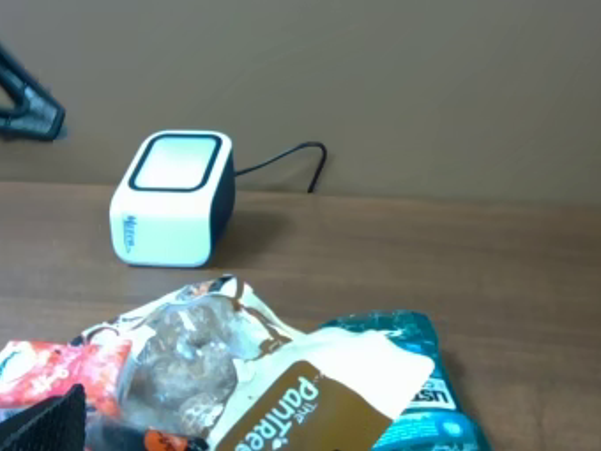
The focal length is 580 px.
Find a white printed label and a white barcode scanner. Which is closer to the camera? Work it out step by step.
White printed label: pixel (432, 400), depth ≈ 30.3 cm
White barcode scanner: pixel (174, 198), depth ≈ 48.4 cm
Depths: 30.3 < 48.4
Answer: white printed label
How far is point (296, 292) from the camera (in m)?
0.464
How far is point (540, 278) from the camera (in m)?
0.482
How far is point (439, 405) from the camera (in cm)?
30.1
